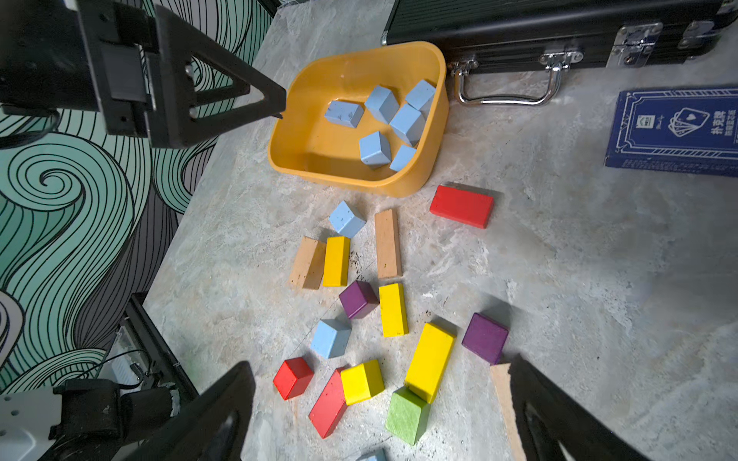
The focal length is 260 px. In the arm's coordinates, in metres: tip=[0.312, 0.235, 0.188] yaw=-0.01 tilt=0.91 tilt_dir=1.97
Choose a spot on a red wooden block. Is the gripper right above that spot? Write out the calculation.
Red wooden block: pixel (459, 205)
Where the gripper would land: (463, 347)
Offset right in the image ≈ 0.014 m
Offset up in the image ≈ 0.129 m
Image right, in the arm's axes = (cos(yaw), sin(yaw)) = (cos(-0.01), sin(-0.01)) = (1.000, -0.010)
Image up, in the arm's axes = (-sin(yaw), cos(yaw)) = (0.010, 1.000)
Move = offset right * image right + offset up * image up = 0.014 * (1.000, -0.010) + 0.129 * (0.010, 1.000) = (0.015, 0.129) m
New position = tip + move = (0.312, 0.235) + (0.015, 0.129) = (0.327, 0.364) m
Length of the move = sqrt(0.015^2 + 0.129^2) = 0.130 m
Lined up (within 0.02 m)? 0.130 >= 0.02, so no
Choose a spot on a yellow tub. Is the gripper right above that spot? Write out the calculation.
Yellow tub: pixel (313, 148)
Where the gripper would land: (463, 347)
Offset right in the image ≈ -0.200 m
Offset up in the image ≈ 0.267 m
Image right, in the arm's axes = (cos(yaw), sin(yaw)) = (cos(-0.01), sin(-0.01)) = (1.000, -0.010)
Image up, in the arm's axes = (-sin(yaw), cos(yaw)) = (0.010, 1.000)
Move = offset right * image right + offset up * image up = -0.200 * (1.000, -0.010) + 0.267 * (0.010, 1.000) = (-0.197, 0.269) m
New position = tip + move = (0.312, 0.235) + (-0.197, 0.269) = (0.115, 0.504) m
Length of the move = sqrt((-0.197)^2 + 0.269^2) = 0.333 m
Lined up (within 0.02 m)? 0.333 >= 0.02, so no
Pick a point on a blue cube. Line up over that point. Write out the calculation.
Blue cube: pixel (331, 332)
Where the gripper would land: (463, 347)
Offset right in the image ≈ -0.134 m
Offset up in the image ≈ 0.012 m
Image right, in the arm's axes = (cos(yaw), sin(yaw)) = (cos(-0.01), sin(-0.01)) = (1.000, -0.010)
Image up, in the arm's axes = (-sin(yaw), cos(yaw)) = (0.010, 1.000)
Move = offset right * image right + offset up * image up = -0.134 * (1.000, -0.010) + 0.012 * (0.010, 1.000) = (-0.134, 0.013) m
New position = tip + move = (0.312, 0.235) + (-0.134, 0.013) = (0.178, 0.248) m
Length of the move = sqrt((-0.134)^2 + 0.013^2) = 0.135 m
Already lined up (within 0.02 m)? 0.135 >= 0.02, so no
